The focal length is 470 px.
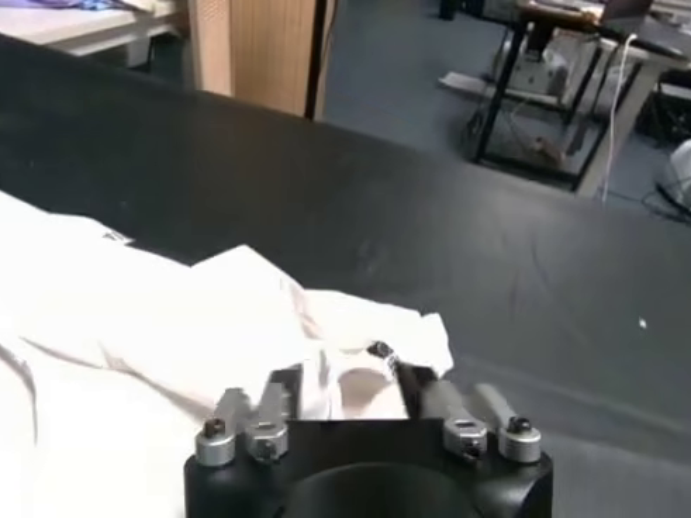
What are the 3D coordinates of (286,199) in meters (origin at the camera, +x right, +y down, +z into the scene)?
(-0.060, -0.060, 0.463)

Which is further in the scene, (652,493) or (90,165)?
(90,165)

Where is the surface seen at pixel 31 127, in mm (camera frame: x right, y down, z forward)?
(-352, -147, 505)

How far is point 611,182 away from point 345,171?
2465mm

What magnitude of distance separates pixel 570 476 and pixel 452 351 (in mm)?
105

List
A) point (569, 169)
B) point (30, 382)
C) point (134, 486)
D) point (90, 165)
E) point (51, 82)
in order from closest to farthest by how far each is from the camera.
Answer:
point (134, 486) → point (30, 382) → point (90, 165) → point (51, 82) → point (569, 169)

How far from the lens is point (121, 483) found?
22.8cm

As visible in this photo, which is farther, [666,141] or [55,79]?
[666,141]

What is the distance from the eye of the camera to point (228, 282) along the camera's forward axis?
1.008 feet

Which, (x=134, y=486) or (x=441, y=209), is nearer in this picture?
(x=134, y=486)

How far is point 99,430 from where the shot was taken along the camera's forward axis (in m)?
0.24

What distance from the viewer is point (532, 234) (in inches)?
18.59

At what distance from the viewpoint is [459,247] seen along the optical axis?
438mm

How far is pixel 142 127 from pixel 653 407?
0.56 m

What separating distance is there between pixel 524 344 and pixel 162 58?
3164 millimetres

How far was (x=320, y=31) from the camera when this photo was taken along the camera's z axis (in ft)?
4.57

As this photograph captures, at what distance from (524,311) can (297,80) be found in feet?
6.01

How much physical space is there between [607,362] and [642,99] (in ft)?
4.61

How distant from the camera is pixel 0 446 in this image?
0.23 m

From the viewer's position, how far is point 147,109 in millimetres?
576

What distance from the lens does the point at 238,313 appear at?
28.9 cm

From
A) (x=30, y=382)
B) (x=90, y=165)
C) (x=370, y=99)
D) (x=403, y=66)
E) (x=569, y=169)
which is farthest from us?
(x=403, y=66)

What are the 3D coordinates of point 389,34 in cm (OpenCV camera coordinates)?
(39.7, -206.2, 429.4)
